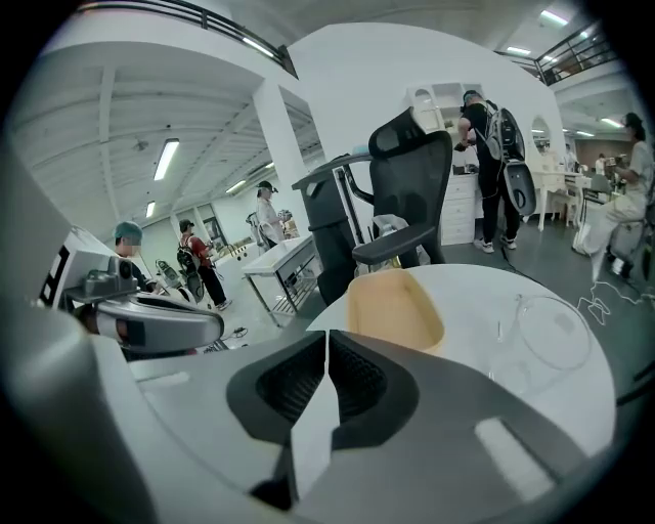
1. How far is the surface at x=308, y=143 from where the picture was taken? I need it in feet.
13.8 ft
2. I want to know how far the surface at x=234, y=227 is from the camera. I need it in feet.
17.8 ft
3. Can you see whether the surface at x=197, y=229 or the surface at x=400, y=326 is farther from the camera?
The surface at x=197, y=229
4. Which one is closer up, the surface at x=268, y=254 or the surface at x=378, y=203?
The surface at x=378, y=203
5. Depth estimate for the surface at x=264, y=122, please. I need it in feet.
4.3 ft
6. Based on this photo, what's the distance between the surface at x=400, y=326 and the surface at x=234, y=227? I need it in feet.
21.5 ft
